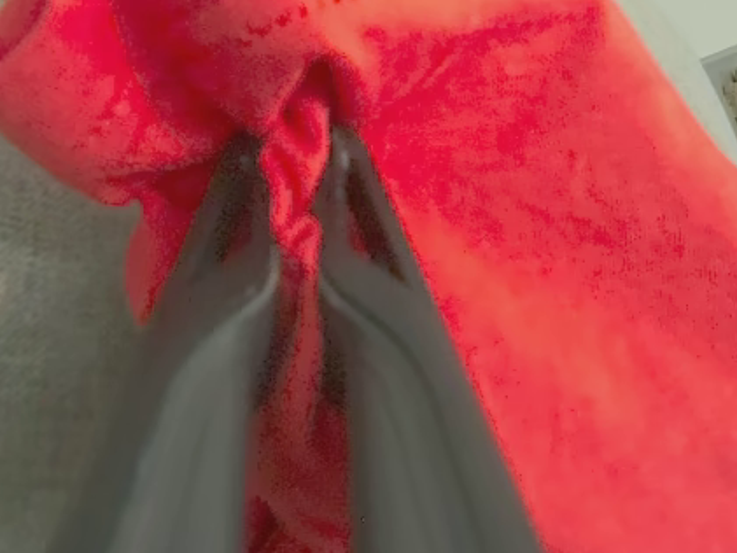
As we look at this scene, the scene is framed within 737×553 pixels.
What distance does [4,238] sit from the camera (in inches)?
4.44

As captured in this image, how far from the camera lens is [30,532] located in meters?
0.11

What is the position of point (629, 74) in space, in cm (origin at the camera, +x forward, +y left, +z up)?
(11.0, -3.3, 2.6)

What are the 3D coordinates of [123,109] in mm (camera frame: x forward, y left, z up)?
(88, 26, 18)

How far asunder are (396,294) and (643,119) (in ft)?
0.16

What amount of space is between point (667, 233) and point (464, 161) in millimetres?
27

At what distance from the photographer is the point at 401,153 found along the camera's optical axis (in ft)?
0.35

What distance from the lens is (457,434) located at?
0.07 meters

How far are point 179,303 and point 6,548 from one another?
0.165 ft

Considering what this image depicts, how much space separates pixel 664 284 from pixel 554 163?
21mm

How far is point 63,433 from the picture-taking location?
116mm

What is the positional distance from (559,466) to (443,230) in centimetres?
3.1

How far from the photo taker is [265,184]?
3.54 inches

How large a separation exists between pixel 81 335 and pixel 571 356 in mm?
65

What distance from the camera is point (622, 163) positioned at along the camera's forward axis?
0.11 metres

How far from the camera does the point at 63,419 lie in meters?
0.12

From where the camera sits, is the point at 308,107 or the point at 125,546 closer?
the point at 125,546

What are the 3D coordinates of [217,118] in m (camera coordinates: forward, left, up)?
(0.093, 0.016, 0.017)

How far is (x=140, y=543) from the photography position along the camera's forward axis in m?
0.06
